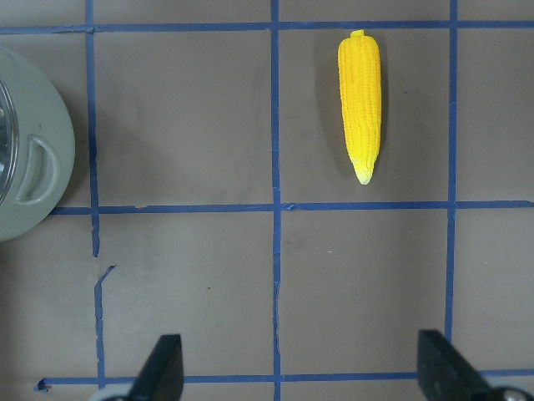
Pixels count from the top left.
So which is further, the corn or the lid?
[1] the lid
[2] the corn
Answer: [2] the corn
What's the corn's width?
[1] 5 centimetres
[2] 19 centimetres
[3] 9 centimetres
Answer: [1] 5 centimetres
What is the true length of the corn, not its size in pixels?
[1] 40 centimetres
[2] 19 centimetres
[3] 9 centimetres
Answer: [2] 19 centimetres
